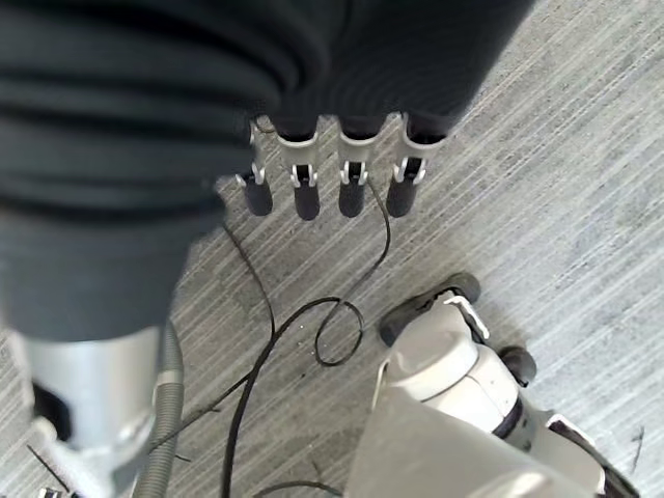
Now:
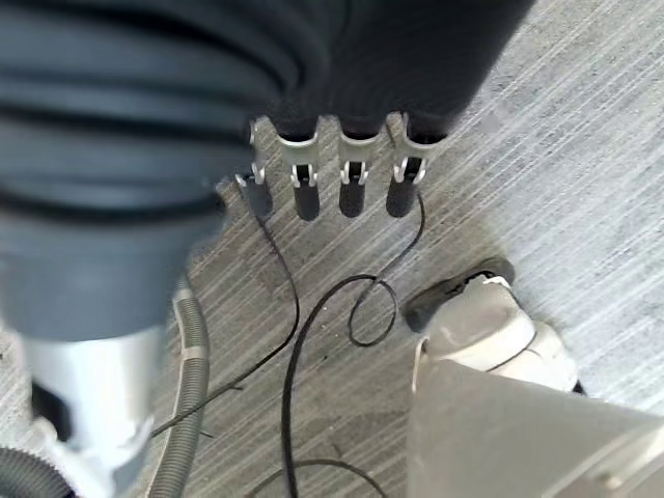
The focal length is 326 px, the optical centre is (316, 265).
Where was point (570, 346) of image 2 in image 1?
[534, 355]
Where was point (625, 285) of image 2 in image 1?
[583, 298]
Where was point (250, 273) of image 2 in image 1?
[226, 293]
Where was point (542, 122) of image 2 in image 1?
[501, 146]
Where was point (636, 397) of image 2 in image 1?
[598, 404]
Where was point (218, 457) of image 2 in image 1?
[196, 481]
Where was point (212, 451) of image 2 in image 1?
[190, 475]
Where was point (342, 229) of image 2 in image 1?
[317, 248]
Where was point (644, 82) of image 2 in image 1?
[595, 107]
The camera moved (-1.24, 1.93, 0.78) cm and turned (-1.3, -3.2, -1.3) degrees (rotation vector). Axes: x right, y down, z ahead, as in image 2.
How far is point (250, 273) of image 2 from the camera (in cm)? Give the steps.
In image 1: (226, 293)
Lens distortion: small
Corrected for the turn = (226, 293) rotated by (1.3, 3.2, 1.3) degrees = (245, 283)
Parallax in y = 283 − 273 = 10 px
Pixels from centre = 283 − 265 = 18 px
Depth = (focal length × move down − pixels from centre × move ahead) ÷ parallax = (326 × 1.93 − 18 × 0.78) ÷ 10 = (629.18 − 14.04) ÷ 10 = 615.14 ÷ 10 = 61.5 cm
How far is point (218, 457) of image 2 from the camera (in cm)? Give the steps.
In image 1: (196, 481)
Lens distortion: small
Corrected for the turn = (196, 481) rotated by (1.3, 3.2, 1.3) degrees = (213, 464)
Parallax in y = 464 − 457 = 7 px, too small to triangulate
Depth ≈ 68.3 cm
